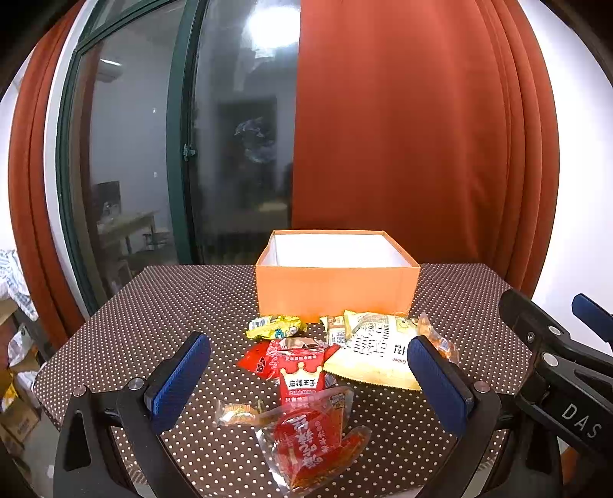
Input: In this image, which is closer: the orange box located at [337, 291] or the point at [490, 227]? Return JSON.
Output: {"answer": "orange box located at [337, 291]"}
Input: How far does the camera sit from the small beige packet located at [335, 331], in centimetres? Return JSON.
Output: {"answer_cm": 35.4}
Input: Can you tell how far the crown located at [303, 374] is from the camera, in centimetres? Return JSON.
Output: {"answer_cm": 24.3}
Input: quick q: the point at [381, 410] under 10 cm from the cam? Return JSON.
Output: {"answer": false}
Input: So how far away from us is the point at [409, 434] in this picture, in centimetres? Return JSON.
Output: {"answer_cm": 20.4}
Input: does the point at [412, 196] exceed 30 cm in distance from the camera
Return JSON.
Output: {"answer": true}
